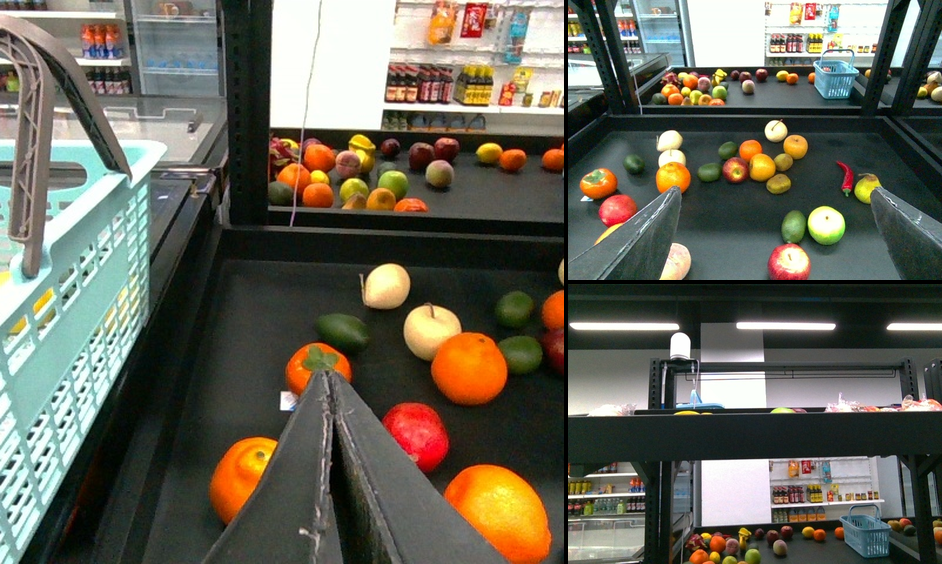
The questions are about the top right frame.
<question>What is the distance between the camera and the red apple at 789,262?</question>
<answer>Approximately 43.6 cm.</answer>
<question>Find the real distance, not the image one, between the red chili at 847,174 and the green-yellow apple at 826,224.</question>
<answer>Approximately 25.6 cm.</answer>
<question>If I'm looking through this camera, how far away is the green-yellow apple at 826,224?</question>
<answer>Approximately 51.6 cm.</answer>
